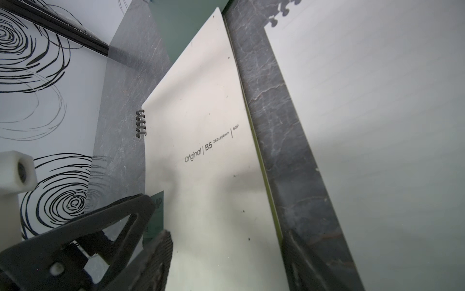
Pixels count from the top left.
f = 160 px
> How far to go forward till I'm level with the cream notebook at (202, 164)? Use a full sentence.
The forward distance from the fingertips along the gripper's axis to the cream notebook at (202, 164) is 66mm.
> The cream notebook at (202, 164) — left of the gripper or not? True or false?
true
